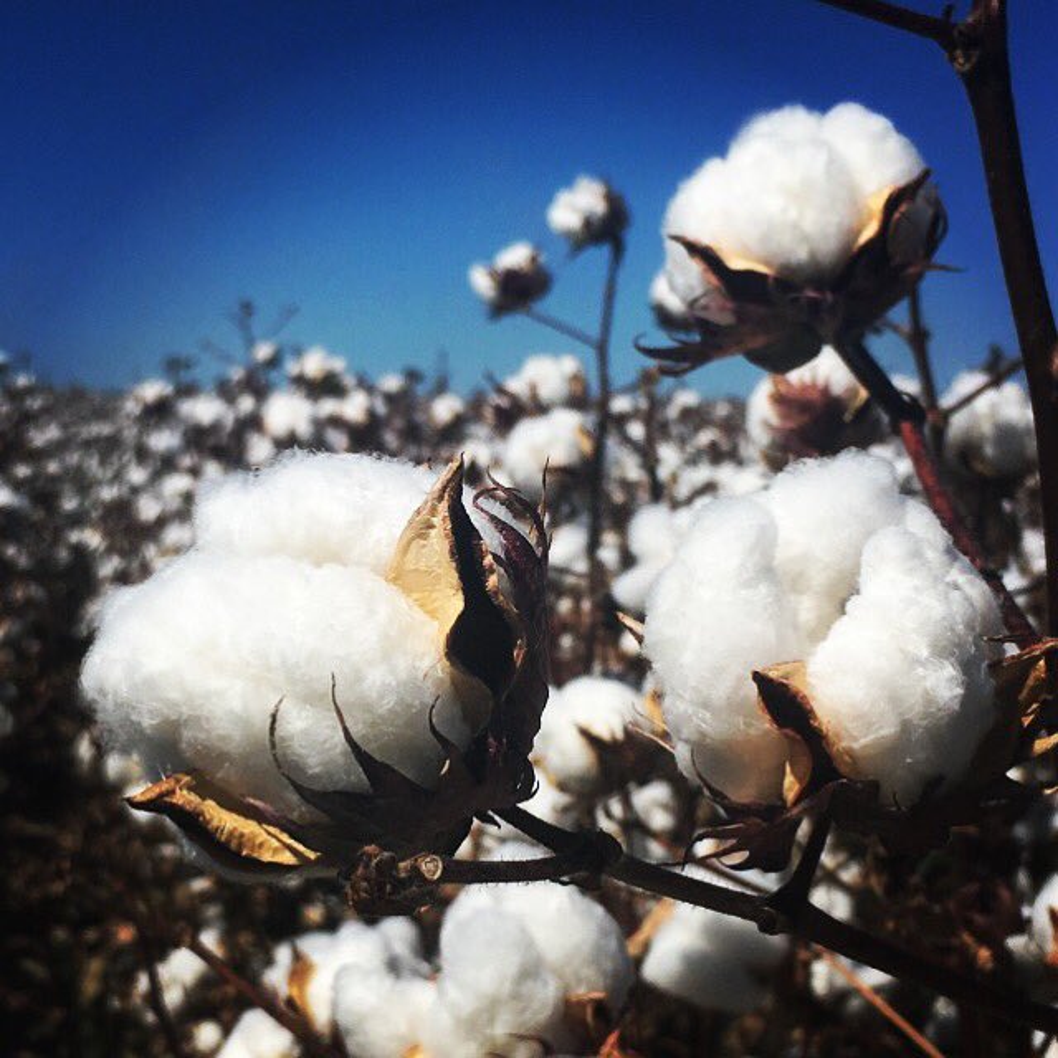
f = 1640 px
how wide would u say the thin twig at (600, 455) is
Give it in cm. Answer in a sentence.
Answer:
The physical width of the thin twig at (600, 455) comes out to 0.6 cm.
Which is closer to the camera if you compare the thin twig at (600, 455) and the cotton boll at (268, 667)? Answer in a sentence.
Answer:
Between the thin twig at (600, 455) and the cotton boll at (268, 667), the lens is nearest to the cotton boll.
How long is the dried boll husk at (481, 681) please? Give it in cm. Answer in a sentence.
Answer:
The overall length of the dried boll husk at (481, 681) works out to 6.8 cm.
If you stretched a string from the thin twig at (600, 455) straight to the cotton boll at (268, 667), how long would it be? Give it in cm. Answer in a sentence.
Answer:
The direct distance between the thin twig at (600, 455) and the cotton boll at (268, 667) works out to 66.4 cm.
